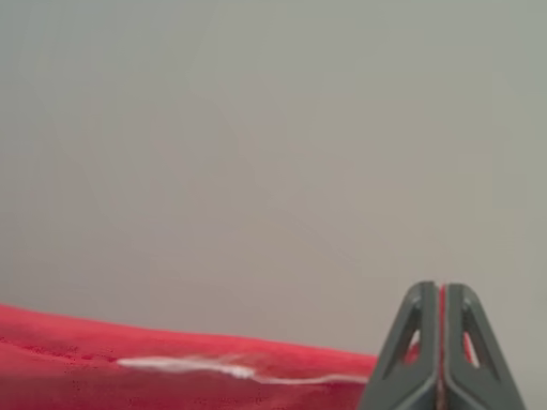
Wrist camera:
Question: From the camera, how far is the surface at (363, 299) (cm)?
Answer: 24.5 cm

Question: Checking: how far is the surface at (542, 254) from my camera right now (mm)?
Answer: 198 mm

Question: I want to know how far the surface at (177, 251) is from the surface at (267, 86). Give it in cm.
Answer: 14.5 cm

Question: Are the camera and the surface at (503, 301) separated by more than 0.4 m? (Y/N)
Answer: N

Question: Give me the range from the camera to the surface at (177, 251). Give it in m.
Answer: 0.332 m

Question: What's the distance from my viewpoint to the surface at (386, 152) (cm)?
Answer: 21.0 cm

